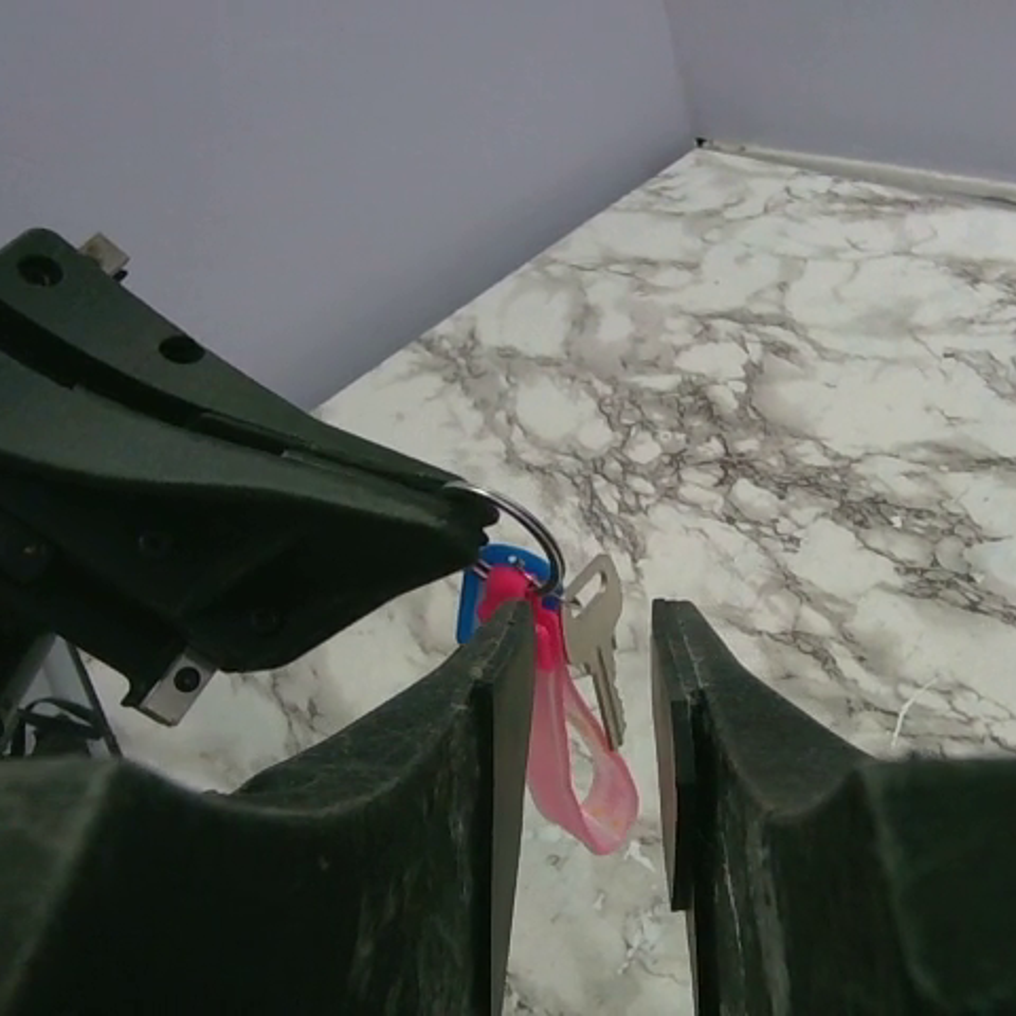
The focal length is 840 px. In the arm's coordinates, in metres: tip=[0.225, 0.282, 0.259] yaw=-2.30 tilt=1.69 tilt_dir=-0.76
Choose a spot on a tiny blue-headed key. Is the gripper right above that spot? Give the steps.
Tiny blue-headed key: pixel (502, 551)
Spot straight below the gripper: (773, 1011)
Gap right in the image: about -0.020 m
Gap up in the image: about 0.024 m
Image right, in the arm's axes = (cos(yaw), sin(yaw)) = (cos(-2.30), sin(-2.30)) = (-0.666, -0.746)
Image up, in the arm's axes = (-sin(yaw), cos(yaw)) = (0.746, -0.666)
Move = gap right * image right + gap up * image up = -0.020 * (-0.666, -0.746) + 0.024 * (0.746, -0.666) = (0.031, -0.001) m
Goal = tip + move = (0.225, 0.282) + (0.031, -0.001) = (0.256, 0.281) m
Length of the move = sqrt(0.031^2 + (-0.001)^2) = 0.031 m
Lined up (within 0.02 m)? 0.031 >= 0.02, so no
